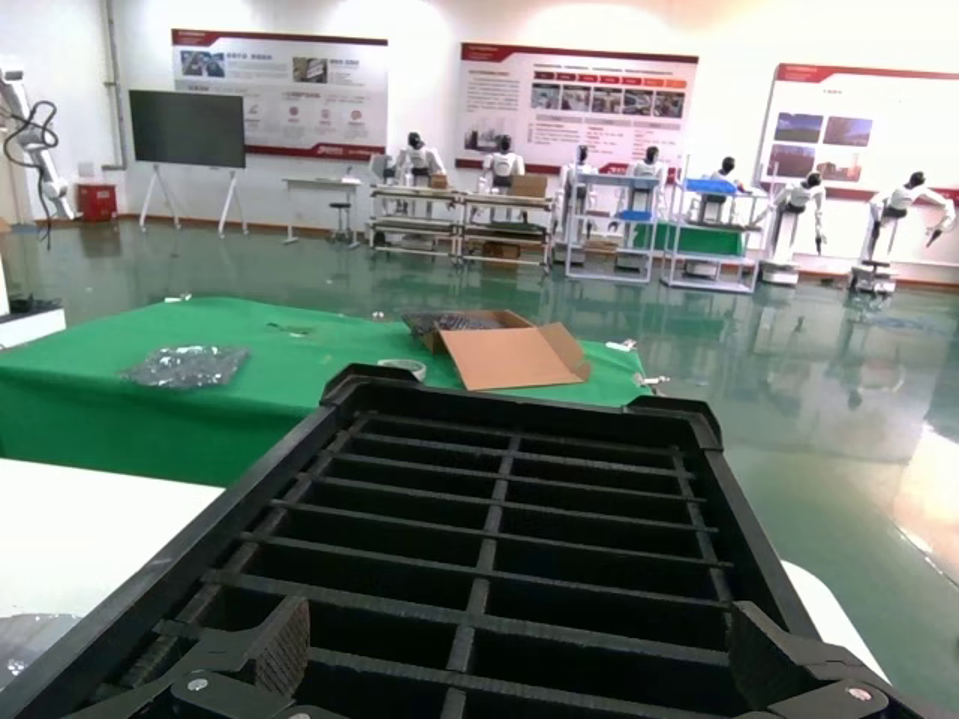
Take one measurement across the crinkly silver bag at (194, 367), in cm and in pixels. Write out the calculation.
Actual span: about 16.0 cm
Endpoints: (129, 367), (240, 367)
Span in the image = 240 - 129 = 111 px
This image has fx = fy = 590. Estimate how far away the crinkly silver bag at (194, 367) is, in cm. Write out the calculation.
Depth = focal length * actual span / span in the image = 590 * 16.0 / 111 = 85.0 cm
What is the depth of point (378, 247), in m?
6.292
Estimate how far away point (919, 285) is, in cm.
616.3
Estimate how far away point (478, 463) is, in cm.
47.8
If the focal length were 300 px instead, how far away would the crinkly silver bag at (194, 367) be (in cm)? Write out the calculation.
Depth = focal length * actual span / span in the image = 300 * 16.0 / 111 = 43.2 cm
